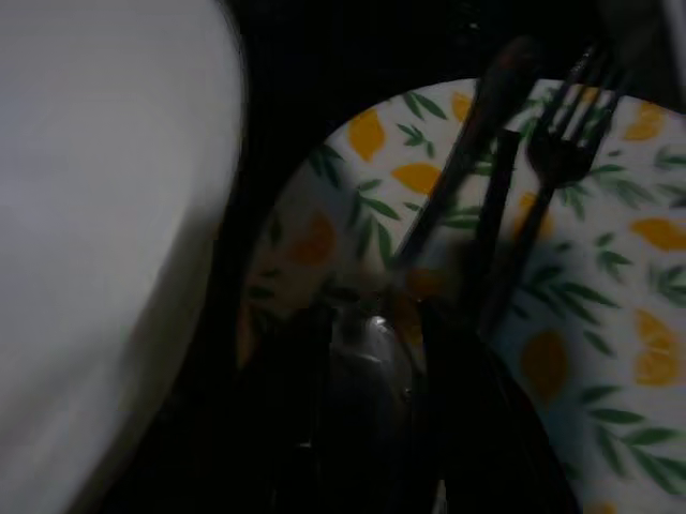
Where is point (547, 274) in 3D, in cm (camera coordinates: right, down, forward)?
(6.7, 0.6, 14.6)

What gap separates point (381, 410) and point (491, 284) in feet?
0.211

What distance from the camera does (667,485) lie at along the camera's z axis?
11.7 centimetres

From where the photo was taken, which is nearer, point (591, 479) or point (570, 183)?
point (591, 479)

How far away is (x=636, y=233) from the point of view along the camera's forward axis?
15.1 cm

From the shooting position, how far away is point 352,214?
14.8cm

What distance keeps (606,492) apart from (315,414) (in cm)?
9.6

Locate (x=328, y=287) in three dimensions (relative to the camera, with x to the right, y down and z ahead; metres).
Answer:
(-0.005, 0.010, 0.136)

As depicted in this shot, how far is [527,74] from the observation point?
17.2 centimetres

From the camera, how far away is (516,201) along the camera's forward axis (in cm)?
15.7

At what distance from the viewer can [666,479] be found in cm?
11.8

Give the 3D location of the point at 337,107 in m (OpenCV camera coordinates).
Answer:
(-0.003, -0.057, 0.169)

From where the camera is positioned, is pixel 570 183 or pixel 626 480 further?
pixel 570 183

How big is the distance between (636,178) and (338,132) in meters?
0.110

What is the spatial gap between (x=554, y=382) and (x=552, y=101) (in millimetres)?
108

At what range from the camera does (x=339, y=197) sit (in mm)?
149

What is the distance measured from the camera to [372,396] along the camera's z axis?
0.104m

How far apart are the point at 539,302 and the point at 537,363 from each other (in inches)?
0.79

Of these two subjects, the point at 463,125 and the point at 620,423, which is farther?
the point at 463,125

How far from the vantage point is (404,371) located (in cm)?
10.4
